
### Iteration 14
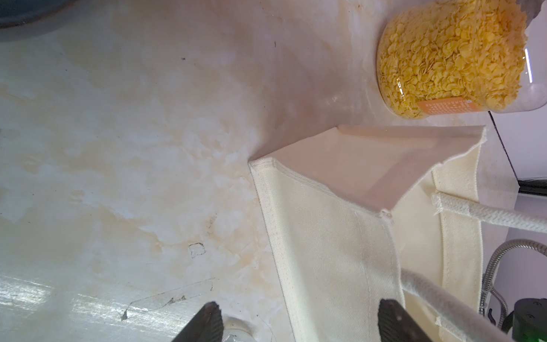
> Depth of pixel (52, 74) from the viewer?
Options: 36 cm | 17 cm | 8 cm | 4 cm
17 cm
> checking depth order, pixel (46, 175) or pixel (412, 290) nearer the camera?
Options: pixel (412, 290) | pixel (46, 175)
pixel (412, 290)
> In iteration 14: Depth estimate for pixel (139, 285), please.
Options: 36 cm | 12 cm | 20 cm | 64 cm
20 cm
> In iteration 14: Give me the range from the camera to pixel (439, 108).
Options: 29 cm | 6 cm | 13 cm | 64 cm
29 cm

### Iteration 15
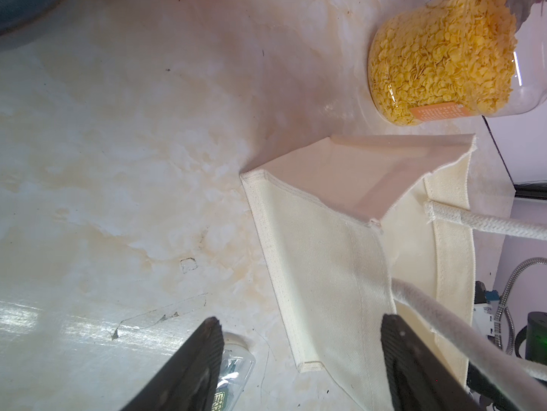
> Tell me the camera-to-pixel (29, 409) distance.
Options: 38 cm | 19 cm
19 cm

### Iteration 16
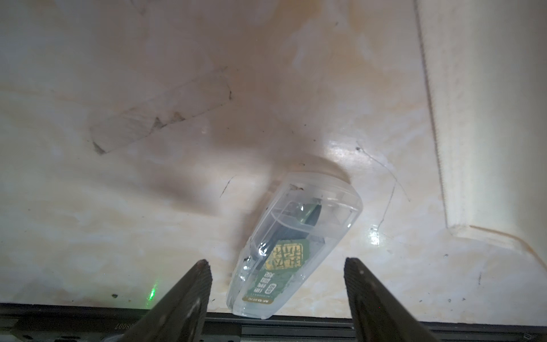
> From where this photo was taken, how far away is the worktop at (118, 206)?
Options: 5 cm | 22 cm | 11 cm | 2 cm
11 cm
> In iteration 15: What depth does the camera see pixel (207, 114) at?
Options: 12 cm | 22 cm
22 cm
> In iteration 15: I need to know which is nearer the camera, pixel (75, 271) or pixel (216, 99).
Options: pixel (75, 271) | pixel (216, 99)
pixel (75, 271)
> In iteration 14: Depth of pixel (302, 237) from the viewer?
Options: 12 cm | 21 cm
21 cm
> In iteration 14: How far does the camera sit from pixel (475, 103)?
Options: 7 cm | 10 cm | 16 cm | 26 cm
26 cm
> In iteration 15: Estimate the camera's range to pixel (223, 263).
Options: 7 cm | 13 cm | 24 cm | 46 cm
24 cm
